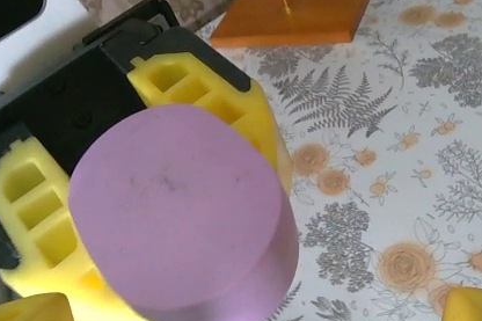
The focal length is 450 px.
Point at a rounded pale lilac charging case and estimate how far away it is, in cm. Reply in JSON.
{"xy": [181, 210], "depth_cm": 9.3}
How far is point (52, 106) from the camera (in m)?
0.150
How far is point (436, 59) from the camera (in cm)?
48.3
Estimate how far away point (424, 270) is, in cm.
33.9
